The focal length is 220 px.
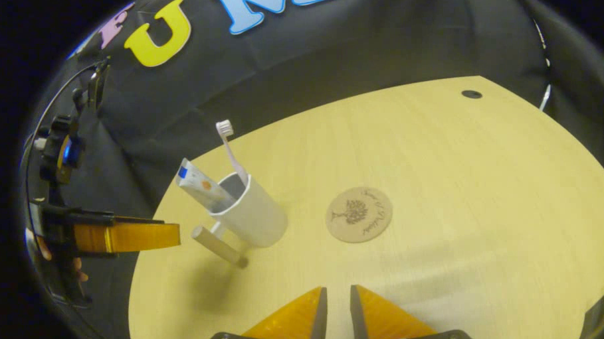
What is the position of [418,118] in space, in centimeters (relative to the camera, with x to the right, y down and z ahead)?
(22.4, -12.7, 38.5)

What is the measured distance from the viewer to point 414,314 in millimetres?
136

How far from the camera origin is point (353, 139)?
16.25 inches

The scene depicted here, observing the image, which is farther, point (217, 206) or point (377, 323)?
point (217, 206)

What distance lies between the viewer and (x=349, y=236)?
24.1 cm

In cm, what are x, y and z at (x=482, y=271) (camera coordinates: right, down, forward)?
(17.4, 10.2, 13.4)

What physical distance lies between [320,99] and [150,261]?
2.269 feet

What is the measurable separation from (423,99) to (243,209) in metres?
0.469

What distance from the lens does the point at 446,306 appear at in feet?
0.417

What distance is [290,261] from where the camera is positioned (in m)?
0.249

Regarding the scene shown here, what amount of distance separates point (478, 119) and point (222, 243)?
0.485m

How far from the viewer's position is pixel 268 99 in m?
0.630

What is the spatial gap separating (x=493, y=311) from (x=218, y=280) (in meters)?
0.358

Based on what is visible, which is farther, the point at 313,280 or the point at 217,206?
the point at 217,206

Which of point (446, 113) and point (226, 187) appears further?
point (446, 113)

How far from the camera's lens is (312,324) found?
8.2 centimetres

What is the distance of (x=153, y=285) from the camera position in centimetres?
34.7

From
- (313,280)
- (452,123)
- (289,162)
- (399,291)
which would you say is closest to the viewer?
(399,291)

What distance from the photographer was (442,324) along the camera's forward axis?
4.52 inches

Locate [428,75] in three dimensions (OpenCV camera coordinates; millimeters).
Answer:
(335, -330, 501)

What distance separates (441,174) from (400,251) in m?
0.140

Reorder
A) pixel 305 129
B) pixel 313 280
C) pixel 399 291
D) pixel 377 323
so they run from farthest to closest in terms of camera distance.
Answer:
1. pixel 305 129
2. pixel 313 280
3. pixel 399 291
4. pixel 377 323

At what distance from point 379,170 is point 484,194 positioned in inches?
6.28
